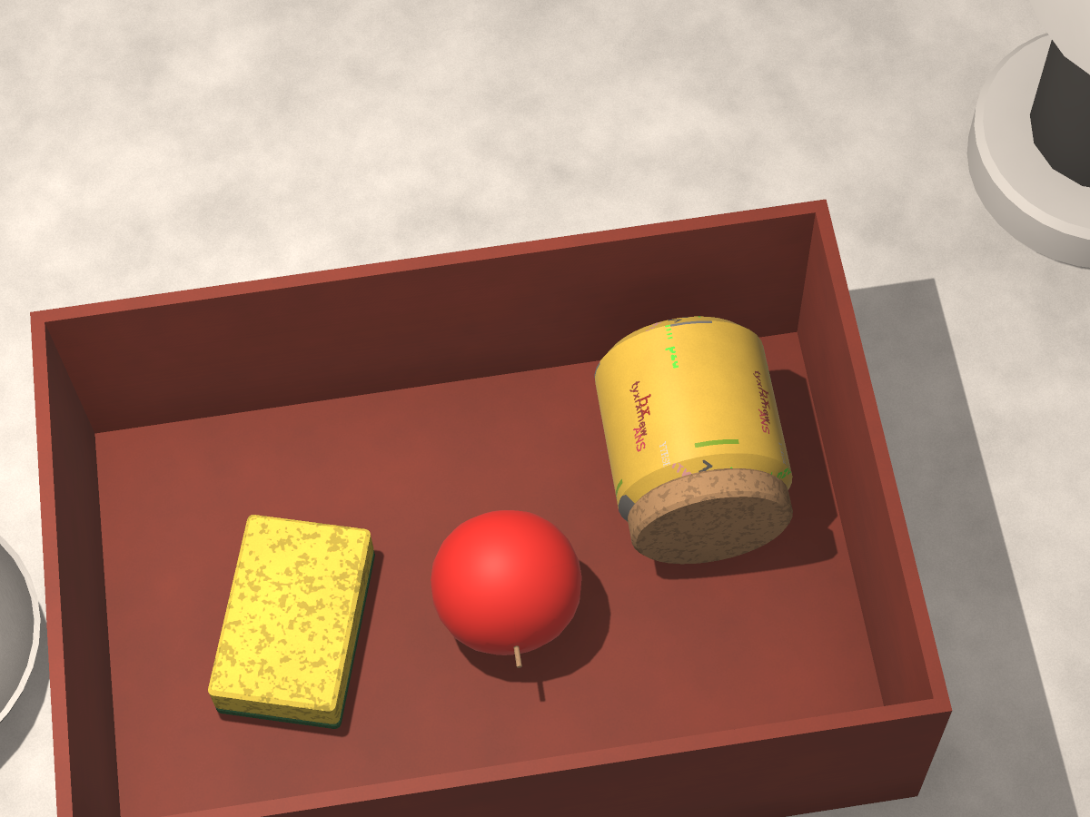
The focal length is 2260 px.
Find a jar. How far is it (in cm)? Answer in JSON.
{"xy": [694, 440], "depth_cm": 105.7}
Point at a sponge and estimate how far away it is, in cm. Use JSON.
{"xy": [292, 622], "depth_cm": 108.1}
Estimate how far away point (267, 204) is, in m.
1.226
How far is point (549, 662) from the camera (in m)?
1.099
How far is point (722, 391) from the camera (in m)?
1.070
